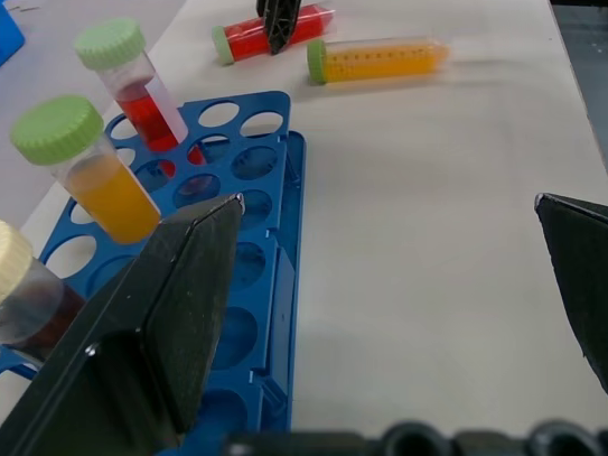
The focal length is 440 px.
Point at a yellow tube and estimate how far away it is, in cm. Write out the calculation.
Location: (375, 58)
Edges: (308, 62), (444, 58)
Apparent size = √((444 - 308)² + (62 - 58)²) = 136 px
Real size ≈ 11.3 cm
Depth = focal length · real size / apparent size = 440 · 11.3 / 136 = 36.6 cm
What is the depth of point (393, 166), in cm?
29.8
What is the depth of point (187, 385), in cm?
6.9
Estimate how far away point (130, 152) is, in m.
0.297
